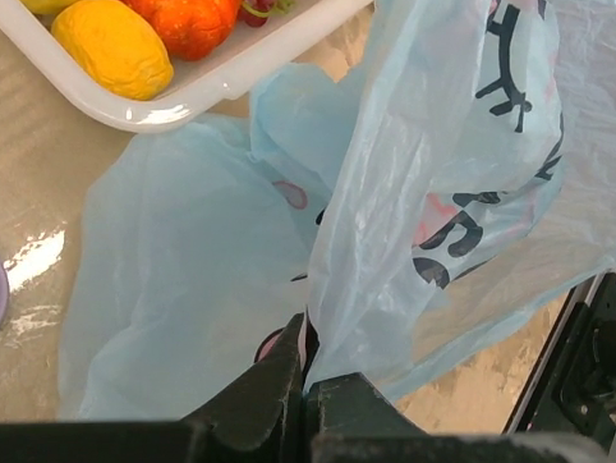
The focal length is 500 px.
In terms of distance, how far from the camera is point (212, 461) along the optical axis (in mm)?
41

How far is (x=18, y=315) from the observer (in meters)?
0.275

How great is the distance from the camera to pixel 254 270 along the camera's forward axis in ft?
1.114

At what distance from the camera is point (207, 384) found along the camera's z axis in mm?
319

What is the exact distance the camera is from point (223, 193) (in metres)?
0.339

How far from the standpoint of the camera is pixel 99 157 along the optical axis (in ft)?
1.021

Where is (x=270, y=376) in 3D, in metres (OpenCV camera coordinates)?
(-0.007, 0.028, 0.096)

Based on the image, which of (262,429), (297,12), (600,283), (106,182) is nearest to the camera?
(262,429)

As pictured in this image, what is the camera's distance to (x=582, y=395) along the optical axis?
19.86 inches

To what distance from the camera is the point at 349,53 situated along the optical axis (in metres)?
0.436

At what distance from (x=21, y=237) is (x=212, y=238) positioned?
0.354 ft

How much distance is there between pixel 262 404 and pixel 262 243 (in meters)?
0.262

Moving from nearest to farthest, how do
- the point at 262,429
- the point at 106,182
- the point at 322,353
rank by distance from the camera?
the point at 262,429, the point at 322,353, the point at 106,182

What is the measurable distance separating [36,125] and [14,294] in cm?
9.7

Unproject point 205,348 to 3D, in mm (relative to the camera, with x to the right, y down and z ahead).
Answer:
(-65, 75, 322)

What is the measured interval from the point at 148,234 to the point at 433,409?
27.0 cm

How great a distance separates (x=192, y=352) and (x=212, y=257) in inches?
2.43

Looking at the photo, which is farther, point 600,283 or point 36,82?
point 600,283

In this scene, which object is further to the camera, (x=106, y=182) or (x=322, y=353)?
(x=106, y=182)

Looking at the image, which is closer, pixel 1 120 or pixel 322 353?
pixel 322 353

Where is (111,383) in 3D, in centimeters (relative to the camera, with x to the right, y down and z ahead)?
(-11.3, 8.7, 29.1)

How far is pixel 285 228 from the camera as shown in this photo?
0.345 meters

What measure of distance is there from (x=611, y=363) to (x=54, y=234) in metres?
0.541
